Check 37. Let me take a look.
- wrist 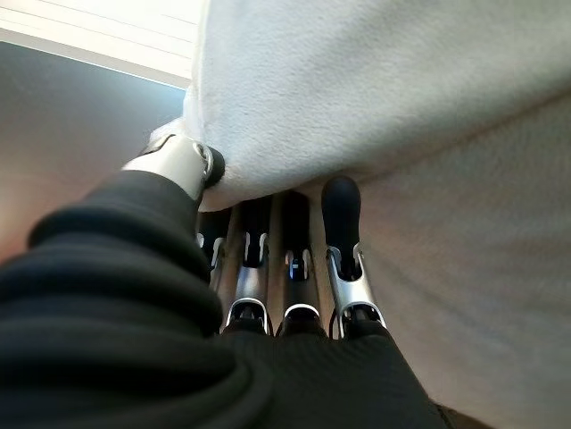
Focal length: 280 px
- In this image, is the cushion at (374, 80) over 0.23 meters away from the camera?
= no
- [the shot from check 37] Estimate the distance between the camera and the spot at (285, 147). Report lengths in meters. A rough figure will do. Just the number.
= 0.10
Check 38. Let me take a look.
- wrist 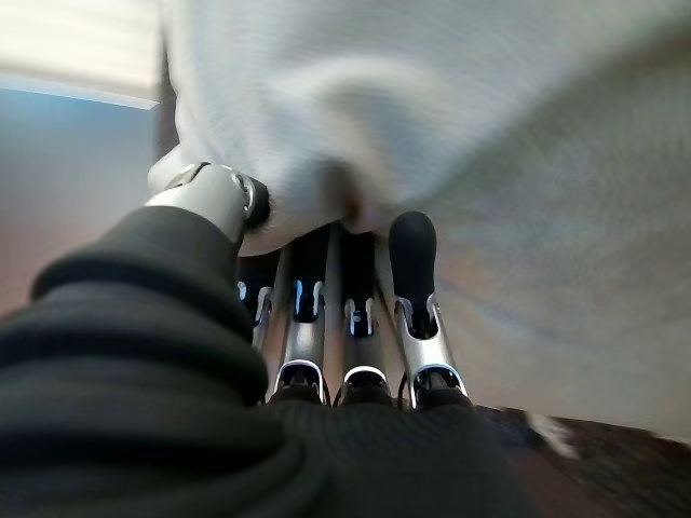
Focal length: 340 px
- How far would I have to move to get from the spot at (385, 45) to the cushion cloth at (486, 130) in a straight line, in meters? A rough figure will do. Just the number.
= 0.04
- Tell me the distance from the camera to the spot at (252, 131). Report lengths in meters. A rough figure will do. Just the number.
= 0.11
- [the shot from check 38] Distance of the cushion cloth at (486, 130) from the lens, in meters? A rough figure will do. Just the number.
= 0.10
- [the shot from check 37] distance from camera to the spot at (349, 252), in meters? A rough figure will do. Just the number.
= 0.10
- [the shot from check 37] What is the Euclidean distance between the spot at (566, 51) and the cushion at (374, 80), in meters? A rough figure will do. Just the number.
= 0.06
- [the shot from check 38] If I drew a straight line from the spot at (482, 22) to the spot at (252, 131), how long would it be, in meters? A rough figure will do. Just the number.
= 0.08
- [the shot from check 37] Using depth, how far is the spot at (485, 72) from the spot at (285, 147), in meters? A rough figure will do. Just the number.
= 0.07
